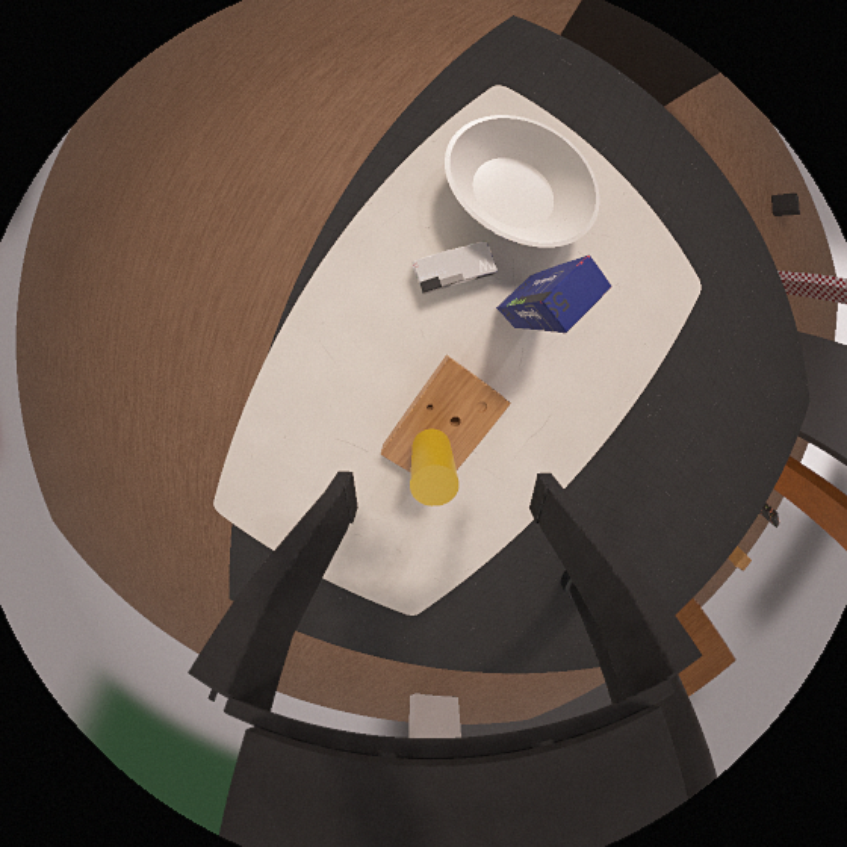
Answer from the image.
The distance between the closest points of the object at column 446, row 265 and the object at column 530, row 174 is 0.01 meters.
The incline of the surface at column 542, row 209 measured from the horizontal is 1 deg.
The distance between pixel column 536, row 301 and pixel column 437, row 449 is 0.11 meters.
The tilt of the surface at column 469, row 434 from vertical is 90 deg.
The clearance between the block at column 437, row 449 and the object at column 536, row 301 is 0.05 meters.
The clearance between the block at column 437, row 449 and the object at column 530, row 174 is 0.10 meters.
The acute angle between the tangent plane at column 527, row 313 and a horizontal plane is 90 deg.
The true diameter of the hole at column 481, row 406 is 0.01 meters.
